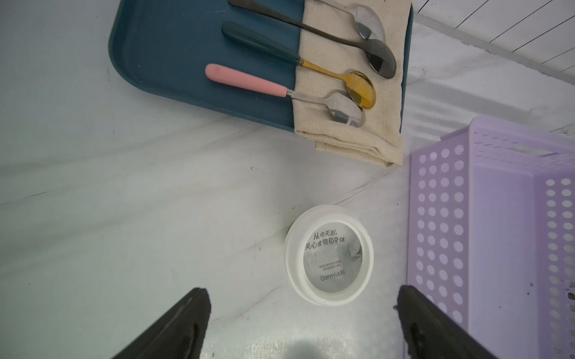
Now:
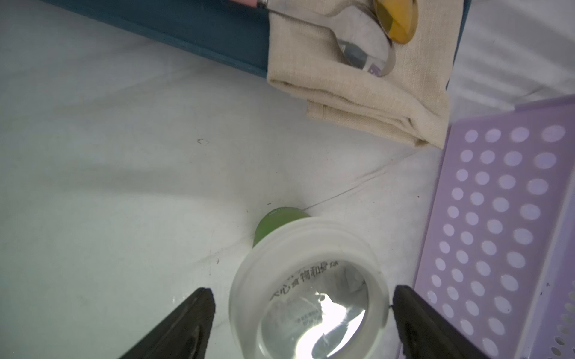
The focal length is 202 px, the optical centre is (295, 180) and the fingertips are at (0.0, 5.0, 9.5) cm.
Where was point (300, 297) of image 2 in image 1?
[321, 253]
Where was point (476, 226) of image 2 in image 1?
[435, 216]
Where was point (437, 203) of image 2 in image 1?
[411, 207]
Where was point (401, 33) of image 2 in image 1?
[367, 103]
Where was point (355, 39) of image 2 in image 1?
[339, 108]
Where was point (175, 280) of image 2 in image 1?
[232, 261]
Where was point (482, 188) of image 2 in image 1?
[433, 190]
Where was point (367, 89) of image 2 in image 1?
[347, 132]
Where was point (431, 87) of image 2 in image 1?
[389, 130]
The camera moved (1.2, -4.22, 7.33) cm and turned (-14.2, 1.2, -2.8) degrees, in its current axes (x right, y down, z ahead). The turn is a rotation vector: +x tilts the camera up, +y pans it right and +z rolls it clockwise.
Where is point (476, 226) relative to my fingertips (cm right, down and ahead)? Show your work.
Same point in image 1: (435, 216)
Lens distortion: small
With the camera's turn undone = (435, 216) rotated by (14.2, -1.2, 2.8) degrees = (426, 172)
Shift in y = 172 - 226 = -54 px
Pixels from centre = 172 - 180 = -8 px
Depth = (focal length * move down - pixels from centre * move ahead) / shift = (202 * (-4.22) - (-8) * 7.33) / (-54) = (-852.44 - (-58.64)) / (-54) = -793.8 / (-54) = 14.7 cm
Right of the camera ≈ 13.1 cm
Down from the camera ≈ 3.2 cm
Offset = (right, down, depth) - fingertips = (13.1, 3.2, 14.7) - (0.0, 5.0, 9.5) = (13.1, -1.8, 5.2) cm
Between the fingers? no
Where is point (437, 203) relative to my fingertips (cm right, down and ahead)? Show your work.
Same point in image 1: (411, 207)
Lens distortion: small
With the camera's turn undone = (411, 207) rotated by (14.2, -1.2, 2.8) degrees = (405, 162)
Shift in y = 162 - 203 = -41 px
Pixels from centre = 162 - 180 = -18 px
Depth = (focal length * move down - pixels from centre * move ahead) / shift = (202 * (-4.22) - (-18) * 7.33) / (-41) = (-852.44 - (-131.94)) / (-41) = -720.5 / (-41) = 17.6 cm
Right of the camera = (x - centre x) * depth / focal length = (437 - 295) * 17.6 / 202 = 12.4 cm
Down from the camera = (y - centre y) * depth / focal length = (203 - 180) * 17.6 / 202 = 2.0 cm
Offset = (right, down, depth) - fingertips = (12.4, 2.0, 17.6) - (0.0, 5.0, 9.5) = (12.4, -3.0, 8.1) cm
Between the fingers? no
